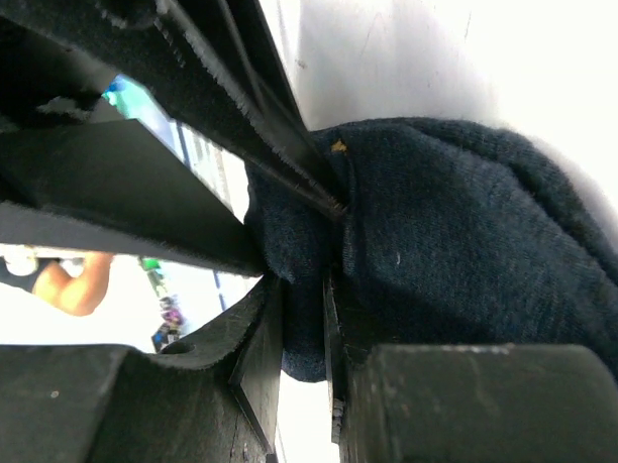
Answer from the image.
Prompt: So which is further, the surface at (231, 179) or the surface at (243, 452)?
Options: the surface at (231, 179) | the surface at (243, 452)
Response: the surface at (231, 179)

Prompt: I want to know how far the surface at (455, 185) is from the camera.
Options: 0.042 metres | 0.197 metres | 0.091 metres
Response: 0.091 metres

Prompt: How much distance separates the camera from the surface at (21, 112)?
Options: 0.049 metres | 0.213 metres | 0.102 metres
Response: 0.102 metres

